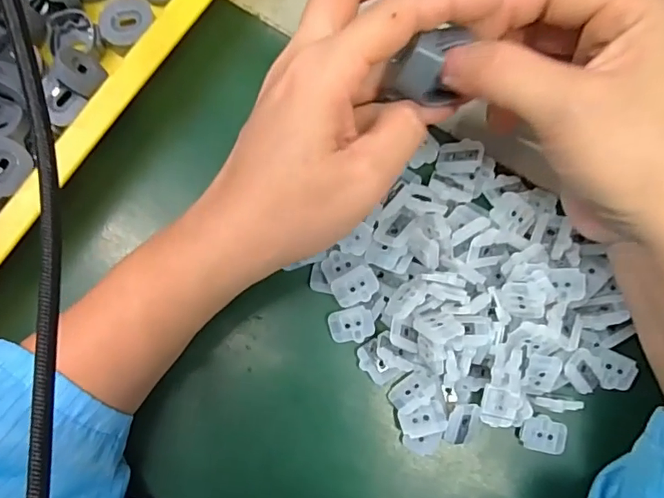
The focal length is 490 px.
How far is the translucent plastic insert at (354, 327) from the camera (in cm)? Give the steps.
Endpoints: (327, 324), (375, 324)
Actual size: about 2.4 cm
Apparent size = 375 - 327 = 48 px
Depth = focal length * actual size / apparent size = 490 * 2.4 / 48 = 24.5 cm
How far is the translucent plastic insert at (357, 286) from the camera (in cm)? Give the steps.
Endpoints: (335, 299), (376, 275)
Actual size: about 2.3 cm
Apparent size = sqrt((376 - 335)^2 + (299 - 275)^2) = 48 px
Depth = focal length * actual size / apparent size = 490 * 2.3 / 48 = 23.5 cm
